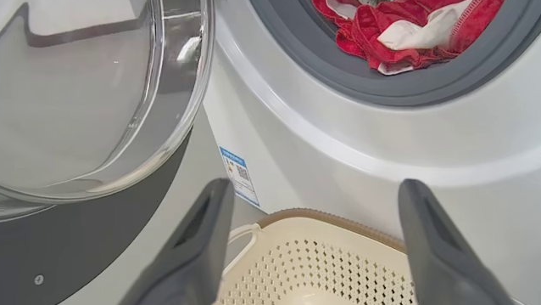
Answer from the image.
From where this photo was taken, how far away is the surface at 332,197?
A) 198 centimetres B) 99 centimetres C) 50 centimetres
C
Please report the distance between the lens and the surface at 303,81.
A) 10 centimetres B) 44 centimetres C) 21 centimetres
B
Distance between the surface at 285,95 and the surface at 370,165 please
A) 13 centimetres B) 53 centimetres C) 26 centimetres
A
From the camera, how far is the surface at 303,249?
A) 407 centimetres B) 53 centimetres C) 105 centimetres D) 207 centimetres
B
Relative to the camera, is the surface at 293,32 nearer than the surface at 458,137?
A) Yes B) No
B
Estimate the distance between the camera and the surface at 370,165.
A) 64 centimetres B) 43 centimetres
B
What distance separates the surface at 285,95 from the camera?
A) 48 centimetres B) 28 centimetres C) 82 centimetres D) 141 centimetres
A
